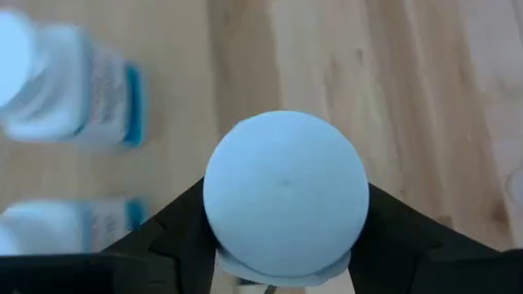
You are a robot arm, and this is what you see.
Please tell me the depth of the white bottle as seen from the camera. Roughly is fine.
It's 8 centimetres away.
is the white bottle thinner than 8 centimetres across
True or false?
True.
